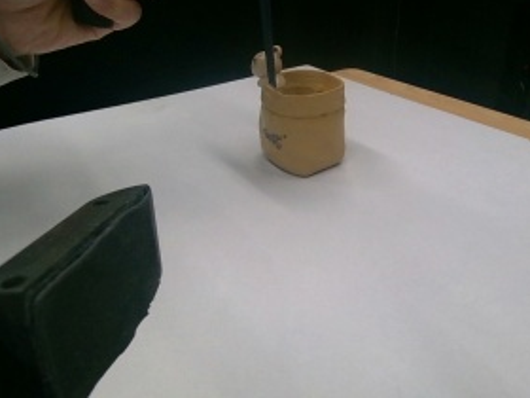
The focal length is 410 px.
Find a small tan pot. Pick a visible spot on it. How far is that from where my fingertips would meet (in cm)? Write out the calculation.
Where the fingertips would meet: pixel (353, 194), depth ≈ 11.2 cm
Small tan pot: pixel (301, 122), depth ≈ 34.7 cm
Forward = object depth - fingertip depth = 34.7 - 11.2 = 23.5 cm
Right of the fingertips ≈ -2.5 cm
Down from the fingertips ≈ -4.7 cm
Total distance = √(forward² + right² + down²) = √(23.5² + (-2.5)² + (-4.7)²) = 24.1 cm
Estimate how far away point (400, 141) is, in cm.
43.9
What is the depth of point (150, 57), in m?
0.798
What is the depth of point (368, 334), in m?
0.221
